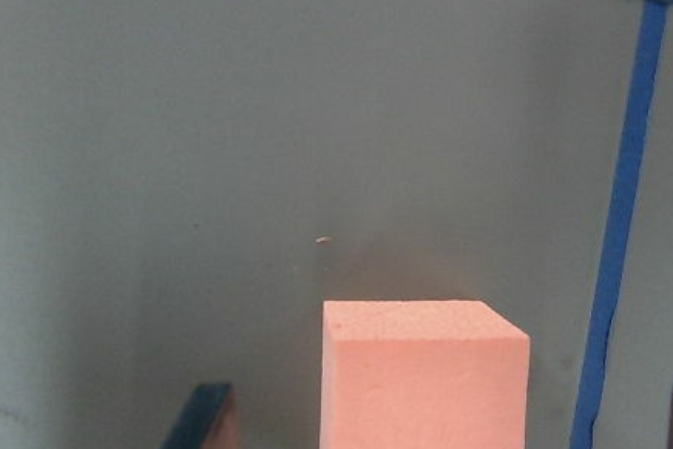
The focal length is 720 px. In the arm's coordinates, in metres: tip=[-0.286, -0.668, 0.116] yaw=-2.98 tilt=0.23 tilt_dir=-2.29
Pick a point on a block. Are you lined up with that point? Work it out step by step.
Block: pixel (422, 378)
Where the gripper would land: (416, 359)
Gap right in the picture ≈ 0.001 m
Gap up in the picture ≈ -0.005 m
Picture right, in the arm's axes = (cos(yaw), sin(yaw)) = (cos(-2.98), sin(-2.98)) = (-0.987, -0.161)
Picture up, in the arm's axes = (-sin(yaw), cos(yaw)) = (0.161, -0.987)
Move = gap right × picture right + gap up × picture up = 0.001 × (-0.987, -0.161) + (-0.005) × (0.161, -0.987) = (-0.002, 0.005) m
Goal = tip + move = (-0.286, -0.668) + (-0.002, 0.005) = (-0.288, -0.663) m
Length of the move = √((-0.002)² + 0.005²) = 0.005 m
Lined up (within 0.02 m)? 0.005 < 0.02, so yes
